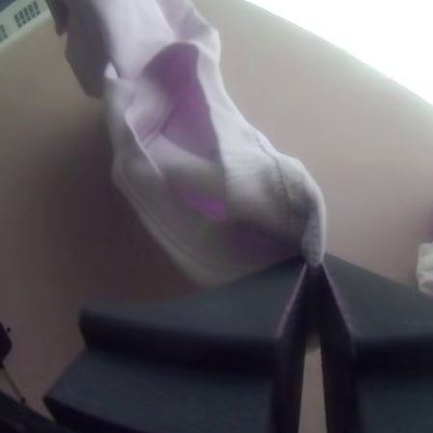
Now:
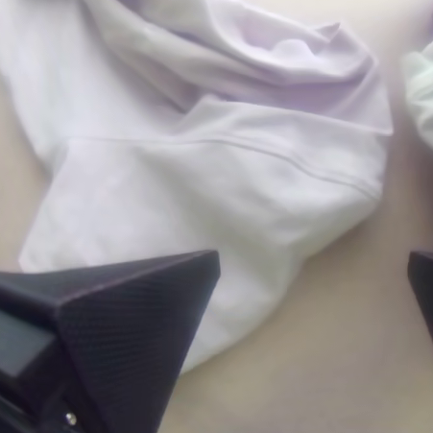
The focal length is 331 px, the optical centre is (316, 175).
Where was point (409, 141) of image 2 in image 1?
[413, 289]
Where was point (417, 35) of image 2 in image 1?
out of view
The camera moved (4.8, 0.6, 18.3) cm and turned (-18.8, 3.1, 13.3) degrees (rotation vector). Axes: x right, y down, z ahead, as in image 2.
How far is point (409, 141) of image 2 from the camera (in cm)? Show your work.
Same point in image 1: (413, 289)
Lens distortion: too large to triangulate
Depth by eye ~ 21.6 cm
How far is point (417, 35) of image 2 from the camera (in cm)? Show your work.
Same point in image 1: out of view, so can't triangulate
Depth by eye ~ 24.2 cm
